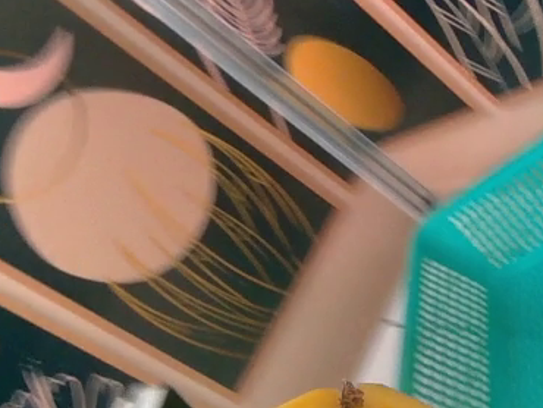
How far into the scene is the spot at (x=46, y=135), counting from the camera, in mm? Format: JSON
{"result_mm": 746}
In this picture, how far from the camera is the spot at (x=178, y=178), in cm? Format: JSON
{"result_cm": 80.5}
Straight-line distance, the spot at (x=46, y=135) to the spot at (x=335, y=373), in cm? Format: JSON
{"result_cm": 50.2}
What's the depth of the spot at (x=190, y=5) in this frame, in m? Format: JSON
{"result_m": 0.812}
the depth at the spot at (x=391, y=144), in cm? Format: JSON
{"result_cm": 86.1}
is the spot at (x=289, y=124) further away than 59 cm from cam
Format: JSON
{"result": true}
